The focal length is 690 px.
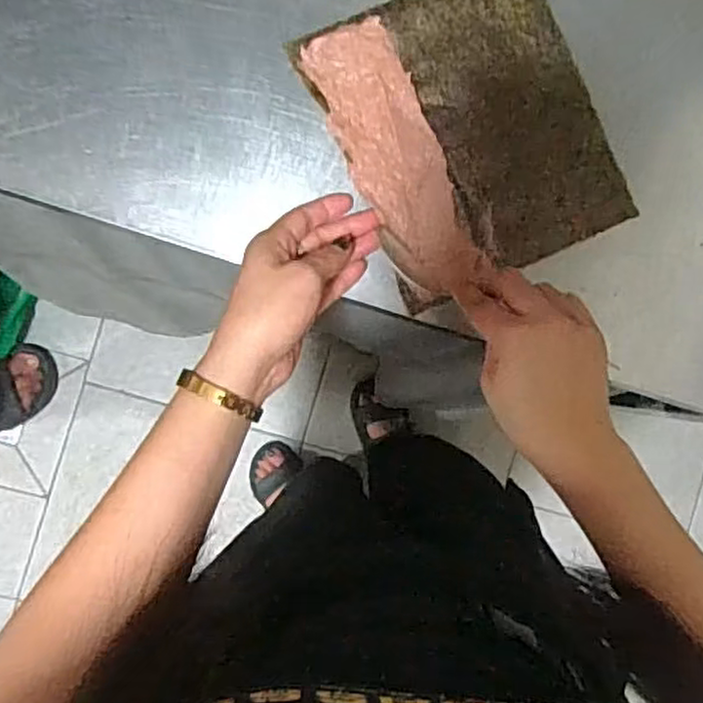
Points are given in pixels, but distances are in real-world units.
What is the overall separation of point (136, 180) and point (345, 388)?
0.832 metres

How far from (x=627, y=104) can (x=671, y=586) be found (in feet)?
1.130

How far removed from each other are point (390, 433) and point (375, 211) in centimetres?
81.1

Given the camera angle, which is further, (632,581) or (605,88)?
(605,88)

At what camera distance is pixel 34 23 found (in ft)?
1.549

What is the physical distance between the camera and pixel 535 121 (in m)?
0.493

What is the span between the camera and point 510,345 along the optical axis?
37.3cm

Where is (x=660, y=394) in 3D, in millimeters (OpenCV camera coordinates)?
(231, 32, 493)

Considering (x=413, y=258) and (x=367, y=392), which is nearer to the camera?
(x=413, y=258)

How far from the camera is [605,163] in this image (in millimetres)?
494

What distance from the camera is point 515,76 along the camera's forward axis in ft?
1.615

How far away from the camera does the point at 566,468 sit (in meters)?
0.358

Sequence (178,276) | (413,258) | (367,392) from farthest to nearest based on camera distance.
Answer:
(367,392)
(178,276)
(413,258)

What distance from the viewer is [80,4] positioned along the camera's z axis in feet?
1.553

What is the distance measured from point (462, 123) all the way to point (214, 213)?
18.1 centimetres

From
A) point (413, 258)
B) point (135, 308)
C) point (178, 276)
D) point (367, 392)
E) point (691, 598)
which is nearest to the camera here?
point (691, 598)

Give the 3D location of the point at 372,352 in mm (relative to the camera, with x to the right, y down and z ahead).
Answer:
(46, 4, 1253)

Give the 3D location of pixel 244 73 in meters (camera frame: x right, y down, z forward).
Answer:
(-0.067, -0.182, 0.478)

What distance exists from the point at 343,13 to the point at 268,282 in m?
0.212

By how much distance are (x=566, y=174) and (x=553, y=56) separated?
8.4 cm

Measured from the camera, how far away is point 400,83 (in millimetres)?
471

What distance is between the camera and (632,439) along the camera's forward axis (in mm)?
1335

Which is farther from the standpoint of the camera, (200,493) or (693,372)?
(693,372)
